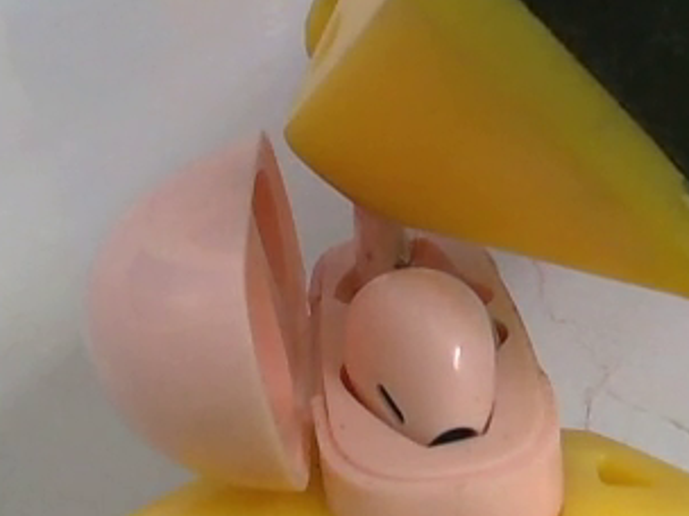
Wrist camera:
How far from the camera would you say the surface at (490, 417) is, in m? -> 0.072
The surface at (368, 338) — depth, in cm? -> 7.4
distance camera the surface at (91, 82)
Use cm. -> 26.6
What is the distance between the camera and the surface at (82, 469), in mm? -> 176
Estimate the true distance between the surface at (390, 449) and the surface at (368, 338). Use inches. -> 0.4
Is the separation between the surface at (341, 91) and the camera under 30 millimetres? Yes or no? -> No.
